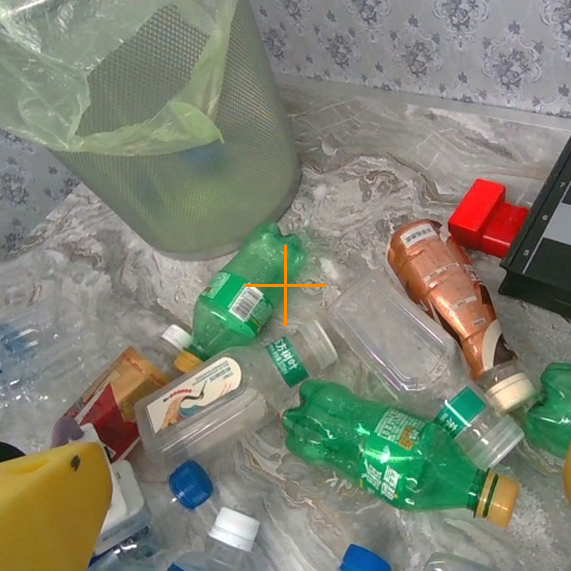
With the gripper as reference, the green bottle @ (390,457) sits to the right.
